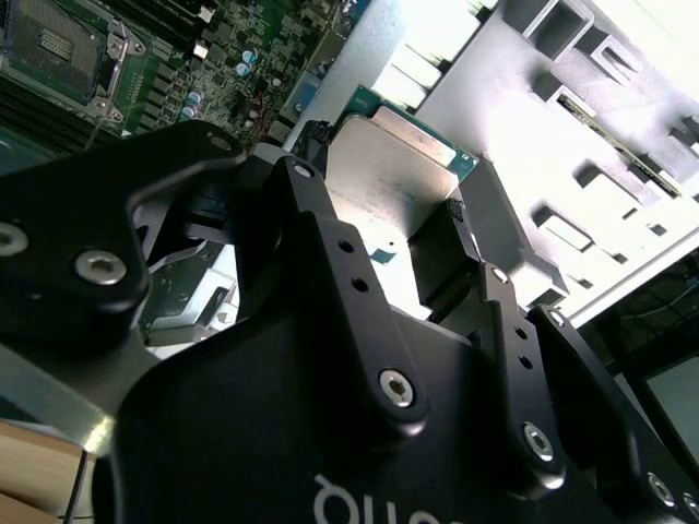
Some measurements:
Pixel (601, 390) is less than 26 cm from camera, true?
Yes
